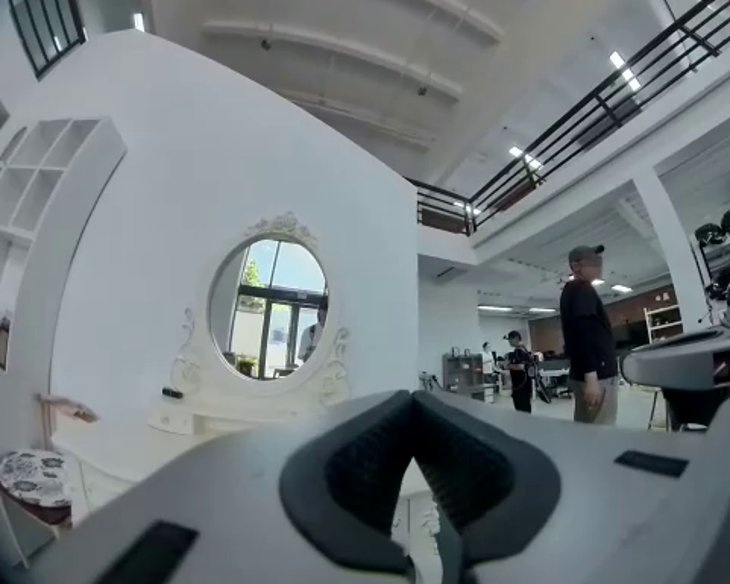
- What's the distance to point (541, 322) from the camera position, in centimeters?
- 491.5 cm
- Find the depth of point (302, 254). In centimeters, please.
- 97.9 cm
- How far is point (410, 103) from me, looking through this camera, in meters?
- 3.948 m
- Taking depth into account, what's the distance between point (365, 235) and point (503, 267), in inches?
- 128.0 in
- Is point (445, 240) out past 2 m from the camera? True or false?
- True
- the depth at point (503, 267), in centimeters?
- 336.3 cm
